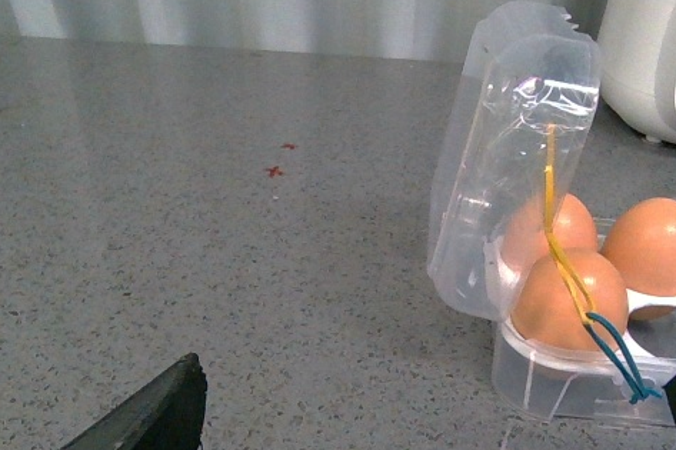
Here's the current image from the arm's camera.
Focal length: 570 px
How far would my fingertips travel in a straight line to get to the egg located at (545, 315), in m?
0.117 meters
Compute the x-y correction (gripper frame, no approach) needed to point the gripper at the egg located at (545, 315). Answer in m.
0.049 meters right, 0.053 meters down
